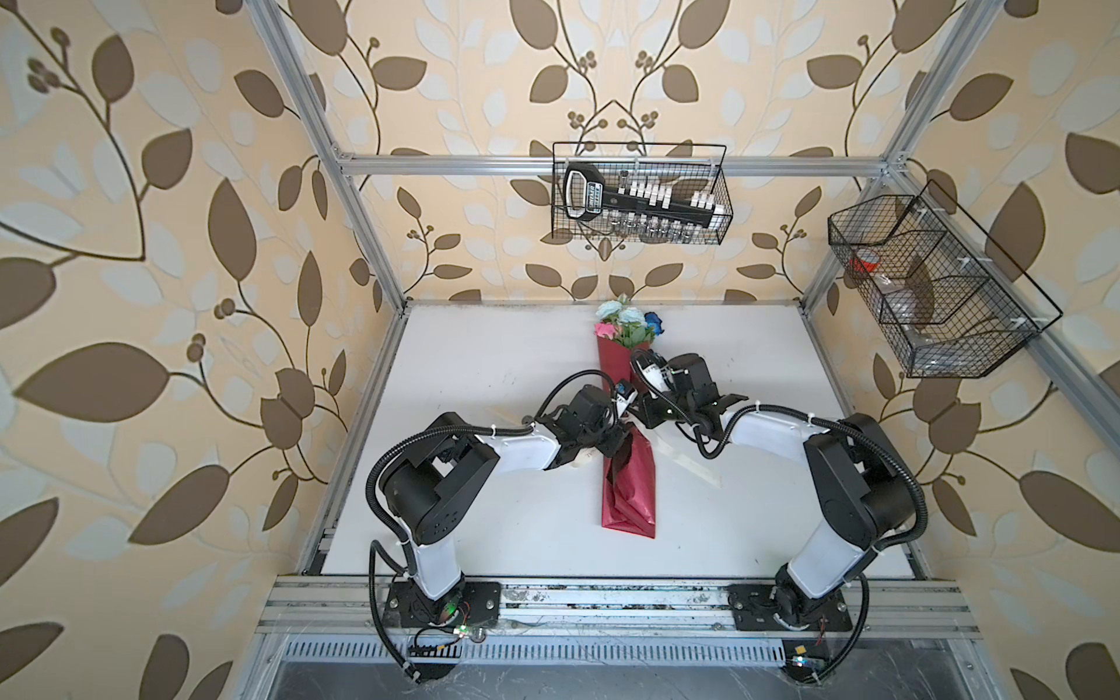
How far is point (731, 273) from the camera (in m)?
1.18
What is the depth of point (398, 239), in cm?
111.4
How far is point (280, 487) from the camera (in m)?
0.80
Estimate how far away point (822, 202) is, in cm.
102.1
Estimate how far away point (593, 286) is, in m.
1.23
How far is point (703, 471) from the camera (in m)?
0.92
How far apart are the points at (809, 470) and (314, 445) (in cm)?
90.0
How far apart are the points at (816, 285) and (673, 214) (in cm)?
58.8
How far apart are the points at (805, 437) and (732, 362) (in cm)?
59.2
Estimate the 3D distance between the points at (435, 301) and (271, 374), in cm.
53.5
